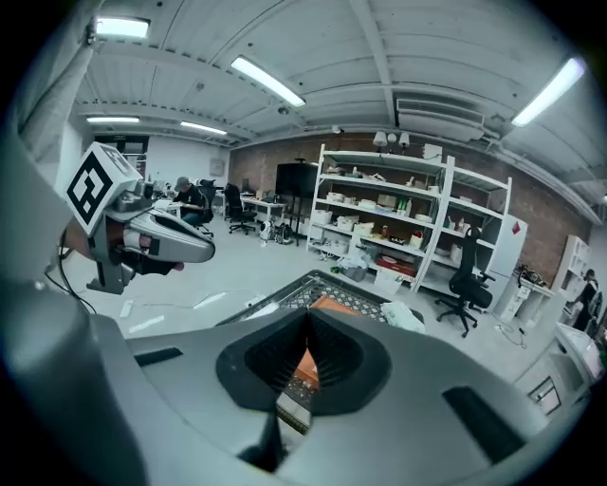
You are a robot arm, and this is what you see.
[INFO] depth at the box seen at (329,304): 0.5 m
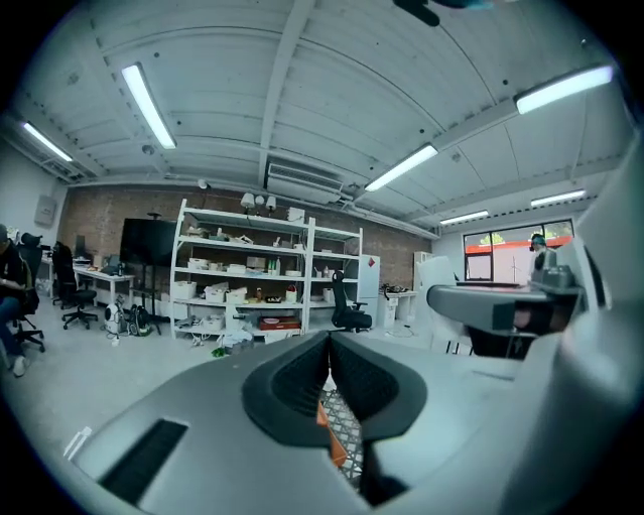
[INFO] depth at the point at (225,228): 2.4 m
